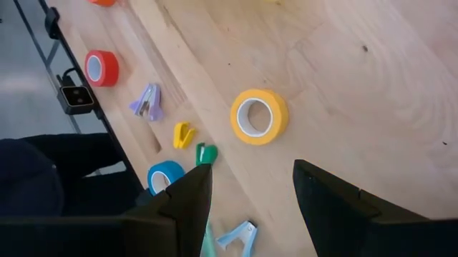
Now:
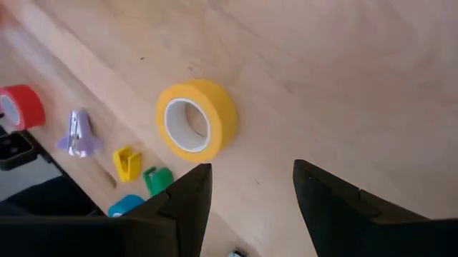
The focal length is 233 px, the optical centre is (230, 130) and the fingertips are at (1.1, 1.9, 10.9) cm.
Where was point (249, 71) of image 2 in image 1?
[307, 94]
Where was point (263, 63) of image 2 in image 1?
[318, 91]
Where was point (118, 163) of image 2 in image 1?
[177, 132]
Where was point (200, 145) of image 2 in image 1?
[259, 133]
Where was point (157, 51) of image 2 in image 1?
[243, 63]
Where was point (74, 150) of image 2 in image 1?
[145, 114]
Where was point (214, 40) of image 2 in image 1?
[289, 69]
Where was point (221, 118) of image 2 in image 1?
[281, 119]
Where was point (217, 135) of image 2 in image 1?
[275, 129]
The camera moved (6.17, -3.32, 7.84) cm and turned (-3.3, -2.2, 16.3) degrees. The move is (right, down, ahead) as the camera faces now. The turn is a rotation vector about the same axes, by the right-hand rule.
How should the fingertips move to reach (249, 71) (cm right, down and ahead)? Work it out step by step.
Match in image 1: (307, 94)
Lens distortion: small
Without the rotation = (307, 94) rotated by (3.3, 2.2, -16.3) degrees = (302, 58)
Disparity in x = 302 - 249 = 53 px
Pixels from centre = 302 - 230 = 72 px
Depth = (focal length * move right - pixels from centre * move ahead) / disparity = (233 * 6.17 - 72 * 7.84) / 53 = (1437.61 - 564.48) / 53 = 873.13 / 53 = 16.5 cm
Right of the camera = (x - centre x) * depth / focal length = (249 - 230) * 16.5 / 233 = 1.3 cm
Down from the camera = (y - centre y) * depth / focal length = (71 - 130) * 16.5 / 233 = -4.2 cm
From the fingertips = (right, down, depth) - fingertips = (1.3, -4.2, 16.5) - (1.1, 1.9, 10.9) = (0.2, -6.1, 5.6) cm
Between the fingers? no
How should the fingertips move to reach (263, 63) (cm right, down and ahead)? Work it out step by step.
Match in image 1: (318, 91)
Lens distortion: small
Without the rotation = (318, 91) rotated by (3.3, 2.2, -16.3) degrees = (313, 51)
Disparity in x = 313 - 263 = 50 px
Pixels from centre = 313 - 230 = 83 px
Depth = (focal length * move right - pixels from centre * move ahead) / disparity = (233 * 6.17 - 83 * 7.84) / 50 = (1437.61 - 650.72) / 50 = 786.89 / 50 = 15.7 cm
Right of the camera = (x - centre x) * depth / focal length = (263 - 230) * 15.7 / 233 = 2.2 cm
Down from the camera = (y - centre y) * depth / focal length = (63 - 130) * 15.7 / 233 = -4.5 cm
From the fingertips = (right, down, depth) - fingertips = (2.2, -4.5, 15.7) - (1.1, 1.9, 10.9) = (1.1, -6.4, 4.8) cm
Between the fingers? no
